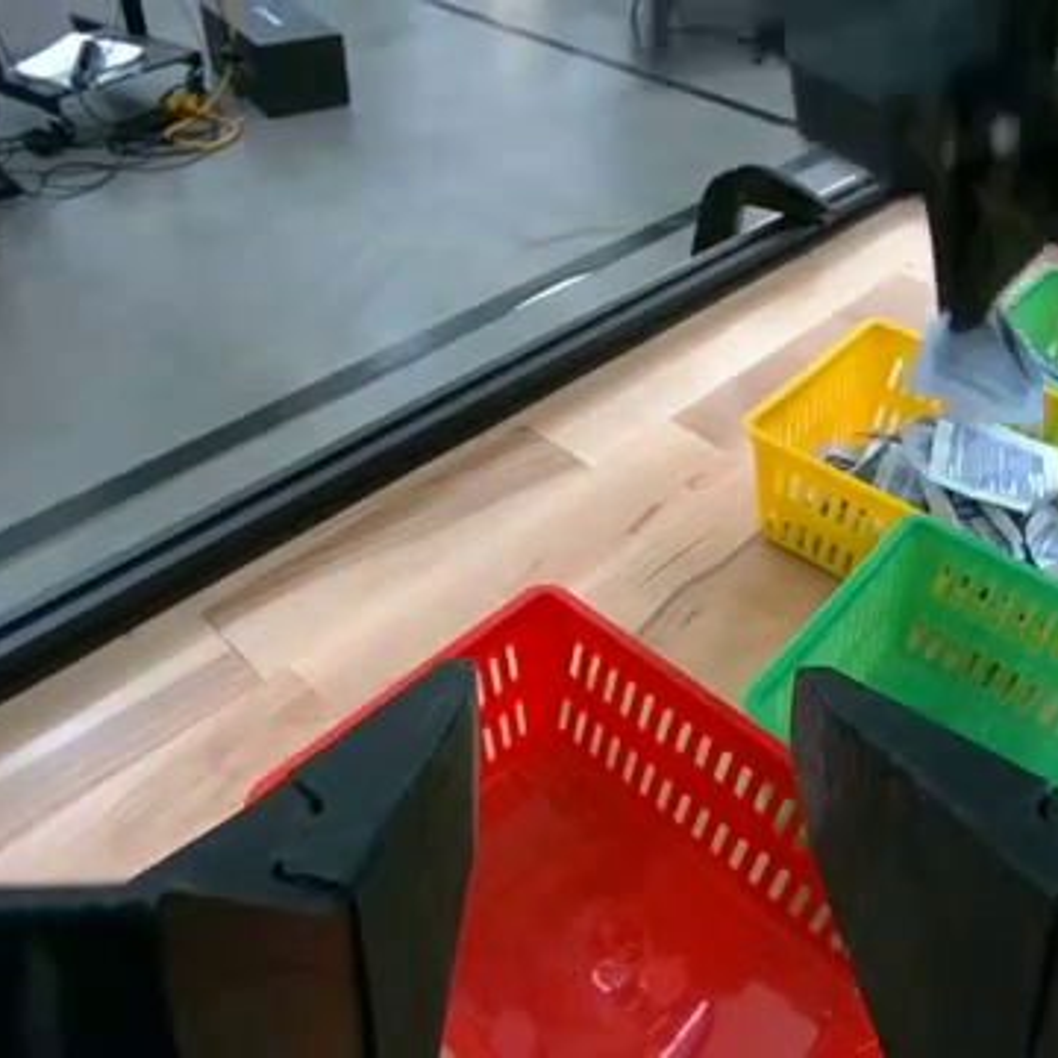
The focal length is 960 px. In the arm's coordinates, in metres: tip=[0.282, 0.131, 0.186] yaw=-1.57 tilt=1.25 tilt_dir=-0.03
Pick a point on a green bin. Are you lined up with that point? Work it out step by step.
Green bin: pixel (1050, 677)
Spot straight below the gripper: below the picture
Offset right in the picture: about 0.167 m
Offset up in the picture: about 0.146 m
Picture right, in the arm's axes = (cos(yaw), sin(yaw)) = (cos(-1.57), sin(-1.57)) = (0.001, -1.000)
Picture up, in the arm's axes = (-sin(yaw), cos(yaw)) = (1.000, 0.001)
Move = offset right * picture right + offset up * picture up = 0.167 * (0.001, -1.000) + 0.146 * (1.000, 0.001) = (0.146, -0.167) m
Goal = tip + move = (0.282, 0.131) + (0.146, -0.167) = (0.428, -0.036) m
Distance to move = sqrt(0.146^2 + (-0.167)^2) = 0.222 m
Lined up (within 0.02 m)? 0.222 >= 0.02, so no
